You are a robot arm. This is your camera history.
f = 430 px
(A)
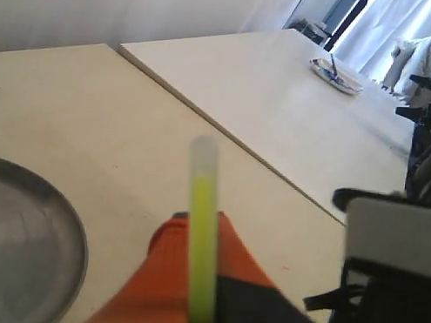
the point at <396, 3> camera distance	2.730 metres
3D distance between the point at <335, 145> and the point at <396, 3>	2.059 metres
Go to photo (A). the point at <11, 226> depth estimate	0.453 metres
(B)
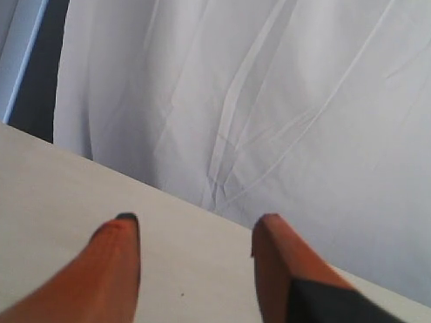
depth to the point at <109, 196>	0.548 metres
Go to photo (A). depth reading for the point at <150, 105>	0.811 metres
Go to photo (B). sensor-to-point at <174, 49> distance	0.650 metres
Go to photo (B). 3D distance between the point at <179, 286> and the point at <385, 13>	0.489 metres
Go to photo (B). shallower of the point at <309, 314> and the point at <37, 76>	The point at <309, 314>
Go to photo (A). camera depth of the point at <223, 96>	0.994 metres
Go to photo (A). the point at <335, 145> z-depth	1.114 metres
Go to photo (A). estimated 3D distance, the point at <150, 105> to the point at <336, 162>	0.478 metres
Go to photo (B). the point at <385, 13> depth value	0.638 metres
